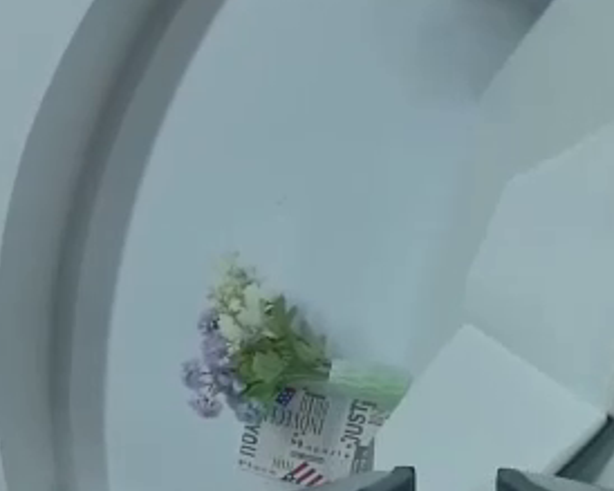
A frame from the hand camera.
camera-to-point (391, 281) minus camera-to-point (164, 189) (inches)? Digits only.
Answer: -3.7
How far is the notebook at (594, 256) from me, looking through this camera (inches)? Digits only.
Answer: 4.9
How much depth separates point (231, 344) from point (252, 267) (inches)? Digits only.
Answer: 6.8
